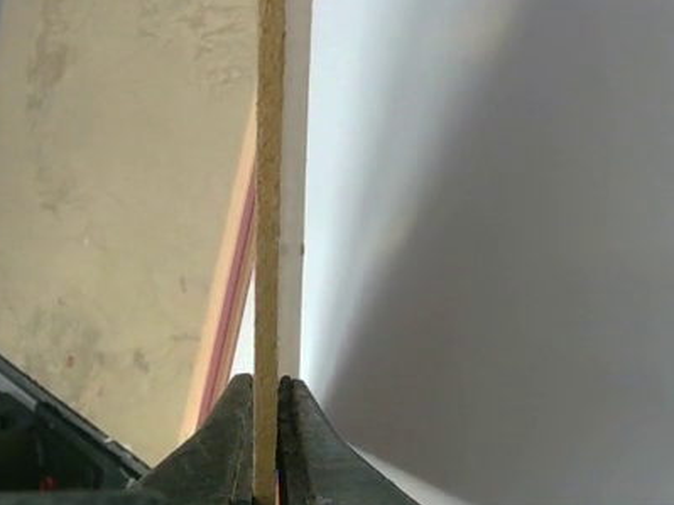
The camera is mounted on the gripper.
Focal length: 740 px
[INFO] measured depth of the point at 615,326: 33 cm.
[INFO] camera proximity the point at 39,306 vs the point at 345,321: The point at 345,321.
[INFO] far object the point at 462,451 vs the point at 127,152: The point at 127,152.
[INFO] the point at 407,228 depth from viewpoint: 41 cm.
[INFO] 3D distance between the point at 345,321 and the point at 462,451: 10 cm.
